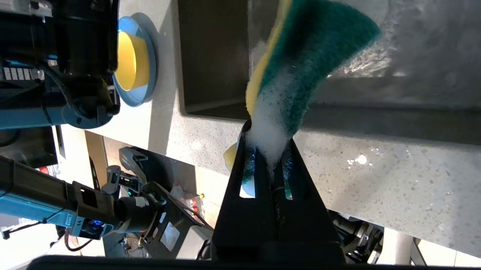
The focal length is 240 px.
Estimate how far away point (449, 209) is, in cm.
23.4
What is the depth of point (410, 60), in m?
0.392
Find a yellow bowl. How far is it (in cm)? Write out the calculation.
Location: (132, 58)
Opposite edges: (130, 89), (135, 36)
Apparent size = √((135 − 130)² + (89 − 36)²) = 53 px
Physical size ≈ 10.6 cm
Depth = focal length × physical size ÷ apparent size = 240 × 10.6 ÷ 53 = 48.0 cm
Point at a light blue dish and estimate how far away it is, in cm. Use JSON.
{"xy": [134, 96], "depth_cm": 56.6}
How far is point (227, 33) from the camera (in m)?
0.538
